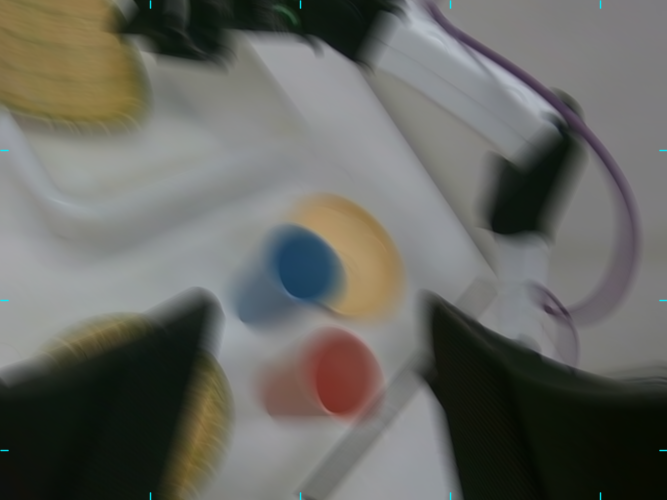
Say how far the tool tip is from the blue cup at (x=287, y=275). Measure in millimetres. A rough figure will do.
338 millimetres.
